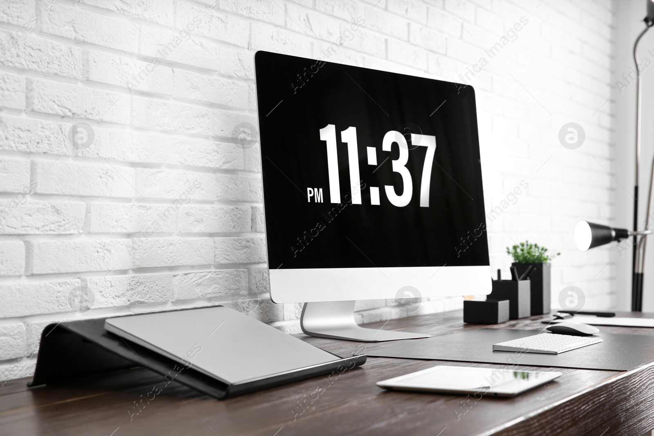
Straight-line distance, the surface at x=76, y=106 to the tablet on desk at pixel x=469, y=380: 2.4ft.
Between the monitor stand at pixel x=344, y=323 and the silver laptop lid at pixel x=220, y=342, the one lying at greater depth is the monitor stand.
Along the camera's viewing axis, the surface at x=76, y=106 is 4.4ft out.
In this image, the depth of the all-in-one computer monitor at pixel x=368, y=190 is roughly 5.1ft.
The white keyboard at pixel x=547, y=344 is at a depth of 4.5ft.
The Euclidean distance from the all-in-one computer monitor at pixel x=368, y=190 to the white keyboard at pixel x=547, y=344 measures 1.4ft.
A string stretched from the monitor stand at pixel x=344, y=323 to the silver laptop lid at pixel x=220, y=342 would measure 1.4ft.
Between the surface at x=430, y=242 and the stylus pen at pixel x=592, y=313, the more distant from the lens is the stylus pen at pixel x=592, y=313.
